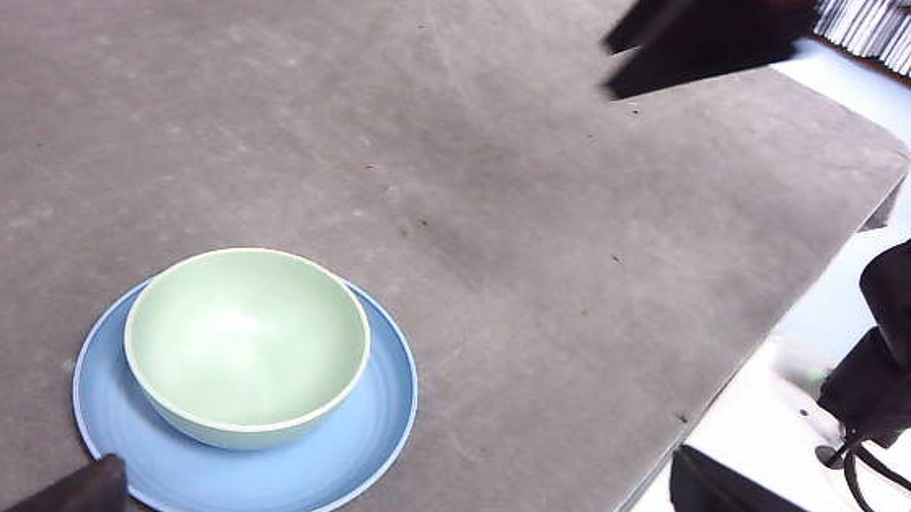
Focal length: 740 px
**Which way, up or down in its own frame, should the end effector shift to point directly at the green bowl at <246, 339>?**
Down.

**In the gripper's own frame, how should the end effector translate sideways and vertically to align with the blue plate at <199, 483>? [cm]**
Left 11 centimetres, down 17 centimetres.

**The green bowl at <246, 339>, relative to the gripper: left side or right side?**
Left.

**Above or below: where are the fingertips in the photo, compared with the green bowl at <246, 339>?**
Below.

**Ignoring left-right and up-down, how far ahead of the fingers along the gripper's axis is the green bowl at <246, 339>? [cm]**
About 34 centimetres.

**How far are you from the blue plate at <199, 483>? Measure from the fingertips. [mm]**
About 323 millimetres.

